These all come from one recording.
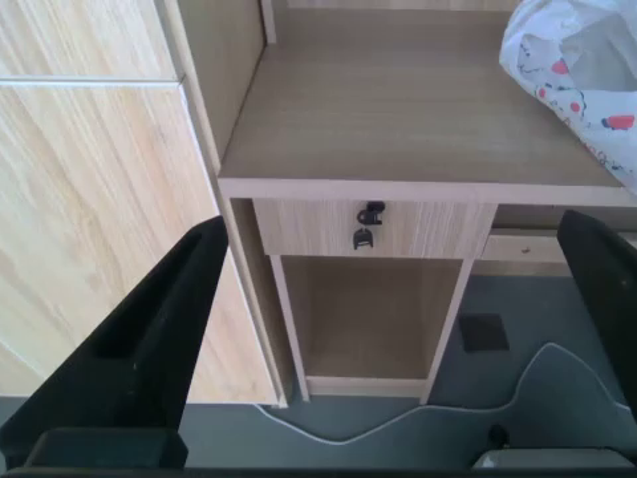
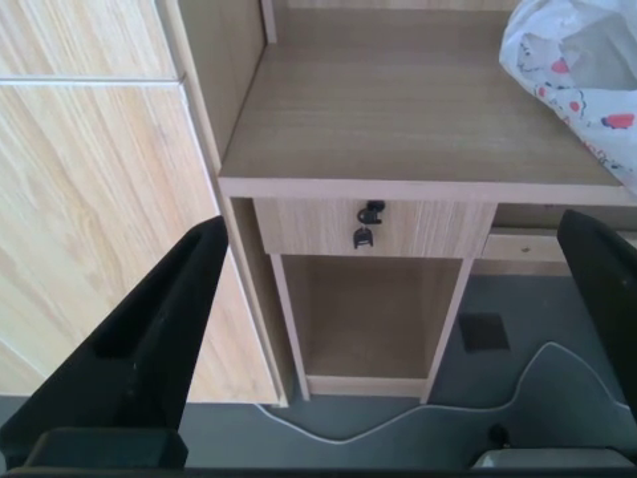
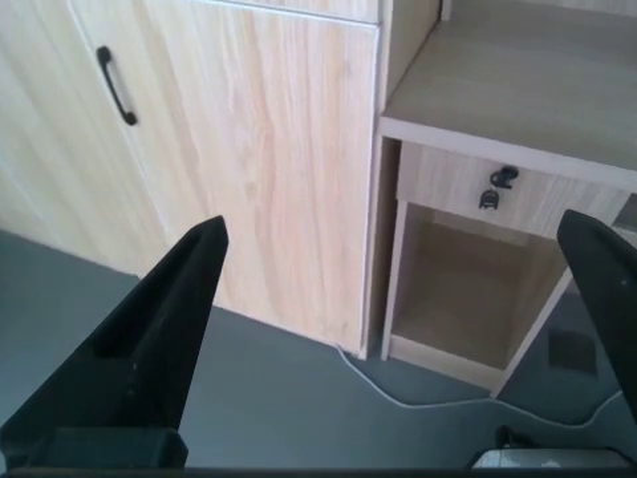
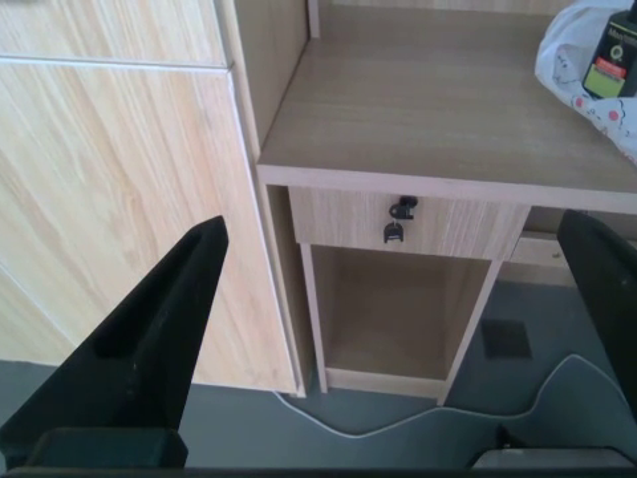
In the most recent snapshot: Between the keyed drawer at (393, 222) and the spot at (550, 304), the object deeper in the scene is the spot at (550, 304).
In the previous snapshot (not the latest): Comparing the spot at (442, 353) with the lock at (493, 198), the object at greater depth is the spot at (442, 353).
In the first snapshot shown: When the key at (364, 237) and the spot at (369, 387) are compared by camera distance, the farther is the spot at (369, 387).
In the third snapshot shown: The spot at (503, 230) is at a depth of 1124 mm.
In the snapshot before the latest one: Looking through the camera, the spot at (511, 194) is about 571 mm away.
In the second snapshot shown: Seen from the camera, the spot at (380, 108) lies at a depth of 565 mm.
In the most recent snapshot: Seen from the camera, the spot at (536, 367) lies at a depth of 1051 mm.
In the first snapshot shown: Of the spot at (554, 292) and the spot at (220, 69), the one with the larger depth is the spot at (554, 292).
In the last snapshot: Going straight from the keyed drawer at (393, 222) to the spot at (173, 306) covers 457 mm.
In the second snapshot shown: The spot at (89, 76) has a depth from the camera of 415 mm.
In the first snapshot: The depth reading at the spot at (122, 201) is 531 mm.
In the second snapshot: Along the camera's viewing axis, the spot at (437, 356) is 826 mm out.
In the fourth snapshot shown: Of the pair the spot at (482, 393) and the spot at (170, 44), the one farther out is the spot at (482, 393).
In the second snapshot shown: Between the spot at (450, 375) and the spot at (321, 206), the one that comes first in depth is the spot at (321, 206).
